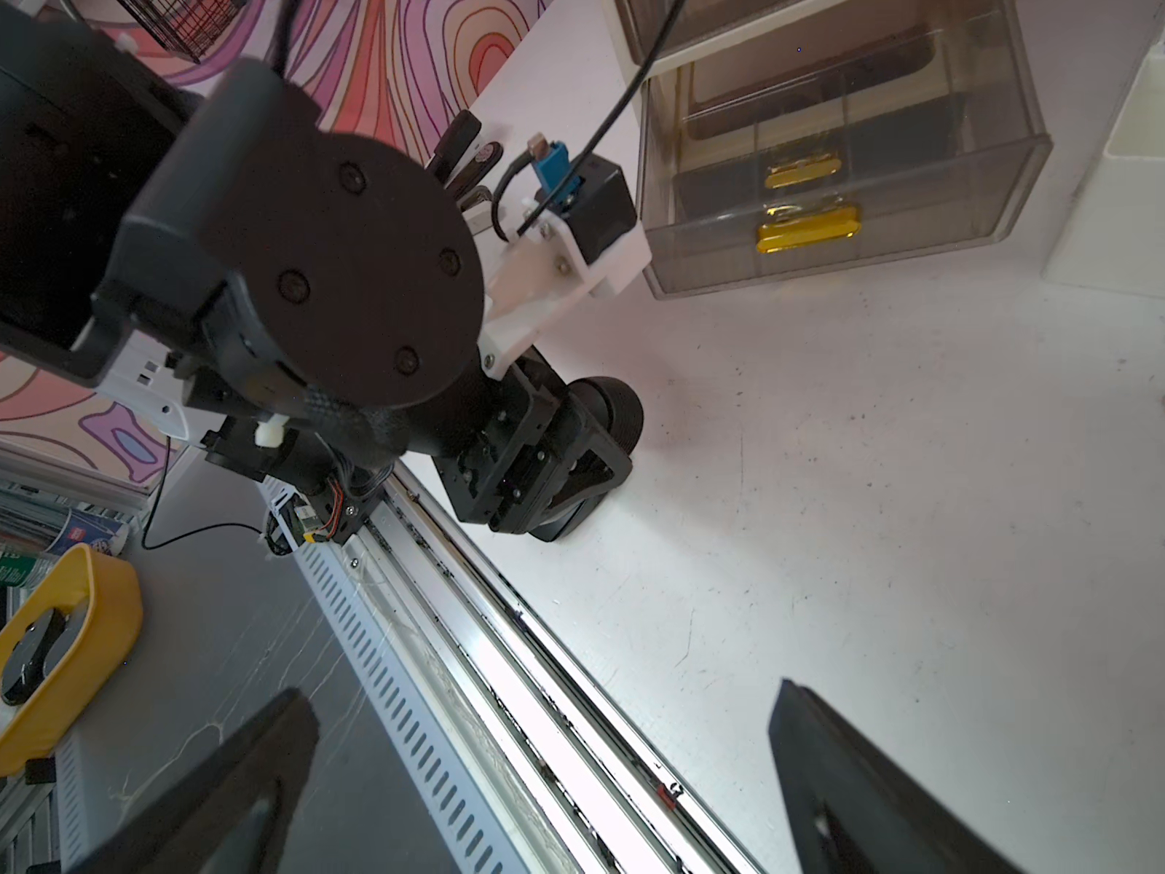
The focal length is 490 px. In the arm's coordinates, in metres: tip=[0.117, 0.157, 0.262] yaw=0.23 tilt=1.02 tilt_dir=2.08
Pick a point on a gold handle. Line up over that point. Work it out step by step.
Gold handle: pixel (827, 226)
Where the gripper would land: (727, 722)
Gap right in the picture ≈ 0.105 m
Gap up in the picture ≈ 0.224 m
Picture right, in the arm's axes = (cos(yaw), sin(yaw)) = (cos(0.23), sin(0.23)) = (0.974, 0.228)
Picture up, in the arm's axes = (-sin(yaw), cos(yaw)) = (-0.228, 0.974)
Move = gap right × picture right + gap up × picture up = 0.105 × (0.974, 0.228) + 0.224 × (-0.228, 0.974) = (0.051, 0.242) m
Goal = tip + move = (0.117, 0.157) + (0.051, 0.242) = (0.168, 0.399) m
Length of the move = √(0.051² + 0.242²) = 0.247 m
Already lined up (within 0.02 m)? 0.247 ≥ 0.02, so no
